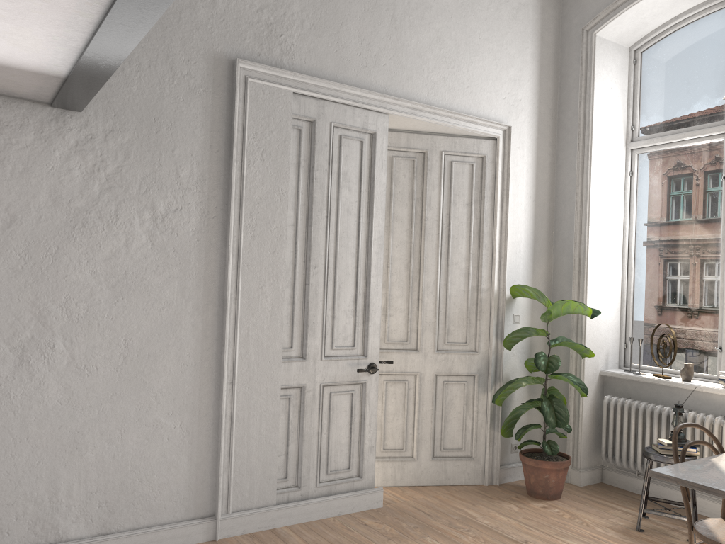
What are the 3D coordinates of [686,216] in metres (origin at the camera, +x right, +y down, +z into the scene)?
(2.59, -0.49, 5.03)

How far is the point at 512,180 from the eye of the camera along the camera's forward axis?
5210 millimetres

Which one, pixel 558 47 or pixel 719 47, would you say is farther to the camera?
pixel 558 47

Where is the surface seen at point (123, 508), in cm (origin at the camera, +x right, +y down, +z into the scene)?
(-134, 130, 353)

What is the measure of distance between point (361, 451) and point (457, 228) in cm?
191

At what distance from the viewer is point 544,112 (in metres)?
5.41

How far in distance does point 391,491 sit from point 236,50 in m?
3.34

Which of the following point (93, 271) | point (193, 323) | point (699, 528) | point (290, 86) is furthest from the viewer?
point (290, 86)

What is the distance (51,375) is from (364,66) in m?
2.80

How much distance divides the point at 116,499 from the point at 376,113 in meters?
2.98

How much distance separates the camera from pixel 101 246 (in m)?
3.45

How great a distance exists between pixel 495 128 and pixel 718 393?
257 cm

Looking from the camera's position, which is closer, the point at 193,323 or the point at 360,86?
the point at 193,323

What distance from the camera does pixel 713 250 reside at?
484 centimetres

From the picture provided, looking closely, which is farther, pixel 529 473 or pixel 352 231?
pixel 529 473

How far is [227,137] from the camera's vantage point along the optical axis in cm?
385

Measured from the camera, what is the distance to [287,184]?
4075 millimetres

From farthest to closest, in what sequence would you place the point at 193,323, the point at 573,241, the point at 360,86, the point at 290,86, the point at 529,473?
the point at 573,241 → the point at 529,473 → the point at 360,86 → the point at 290,86 → the point at 193,323

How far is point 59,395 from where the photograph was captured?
3345 millimetres

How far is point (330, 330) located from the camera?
4.31m

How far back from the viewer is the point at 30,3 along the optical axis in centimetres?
208

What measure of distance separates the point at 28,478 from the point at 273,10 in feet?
10.1

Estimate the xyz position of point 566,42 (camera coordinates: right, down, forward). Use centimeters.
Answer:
(178, -204, 546)
